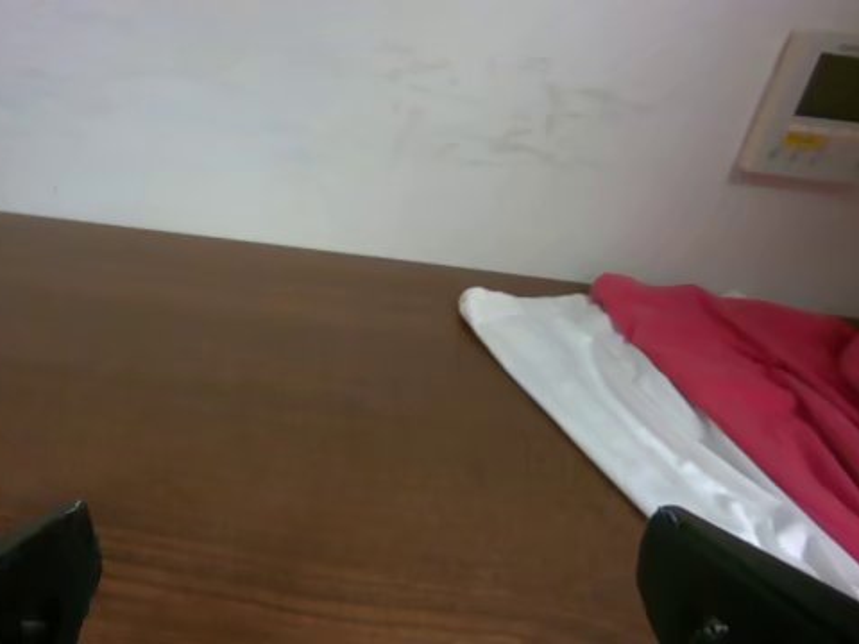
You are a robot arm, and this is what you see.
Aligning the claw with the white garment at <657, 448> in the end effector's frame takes 18.9 cm to the right and 16.5 cm down.
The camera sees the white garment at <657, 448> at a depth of 38.2 cm.
